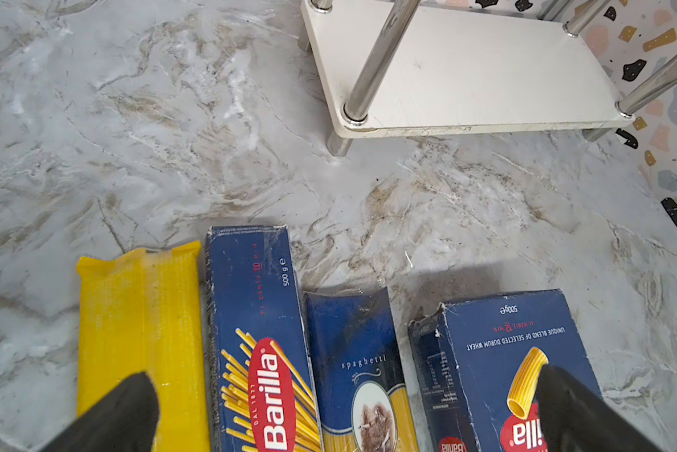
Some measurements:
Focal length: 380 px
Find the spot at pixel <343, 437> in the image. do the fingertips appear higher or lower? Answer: higher
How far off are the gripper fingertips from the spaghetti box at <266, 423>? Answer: about 22.1 cm
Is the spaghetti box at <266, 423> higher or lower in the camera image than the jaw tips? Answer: lower
